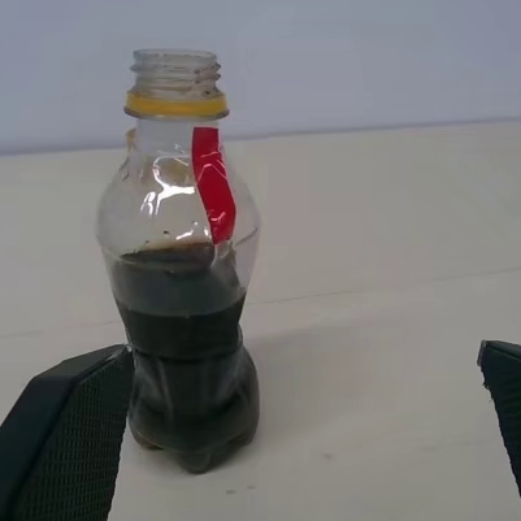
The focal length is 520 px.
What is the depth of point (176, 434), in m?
0.194
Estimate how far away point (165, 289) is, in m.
0.161
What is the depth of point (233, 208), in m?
0.161
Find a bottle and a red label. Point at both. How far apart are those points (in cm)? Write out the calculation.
Bottle: pixel (177, 213), depth ≈ 15.6 cm
Red label: pixel (208, 157), depth ≈ 15.6 cm
Offset in the image plane ≈ 1.9 cm
Depth offset = 15.6 - 15.6 = 0.0 cm
Distance = sqrt(offset in the image plane^2 + depth offset^2) = sqrt(1.9^2 + 0.0^2) = 1.9 cm
